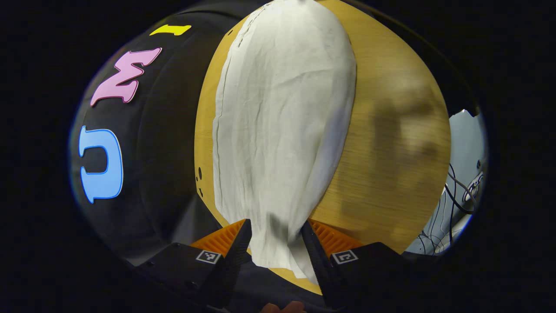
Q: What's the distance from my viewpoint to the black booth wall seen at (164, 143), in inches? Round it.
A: 19 in
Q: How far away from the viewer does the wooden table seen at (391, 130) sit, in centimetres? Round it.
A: 8 cm
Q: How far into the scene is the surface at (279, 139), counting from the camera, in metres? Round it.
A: 0.16 m
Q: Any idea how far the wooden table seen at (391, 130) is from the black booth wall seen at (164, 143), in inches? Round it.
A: 28 in
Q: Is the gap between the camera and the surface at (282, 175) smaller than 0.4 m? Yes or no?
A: yes
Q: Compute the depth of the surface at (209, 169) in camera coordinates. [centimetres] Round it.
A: 40 cm
